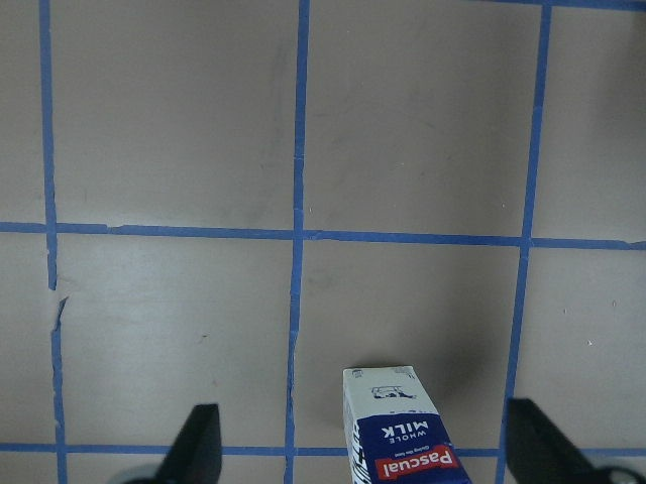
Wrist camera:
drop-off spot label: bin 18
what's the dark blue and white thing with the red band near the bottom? it's a carton or box with printed packaging.
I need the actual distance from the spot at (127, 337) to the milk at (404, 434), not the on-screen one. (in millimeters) 296
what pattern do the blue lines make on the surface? grid
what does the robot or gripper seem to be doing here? reaching for an item to pick up
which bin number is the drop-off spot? the drop-off spot is bin 18.
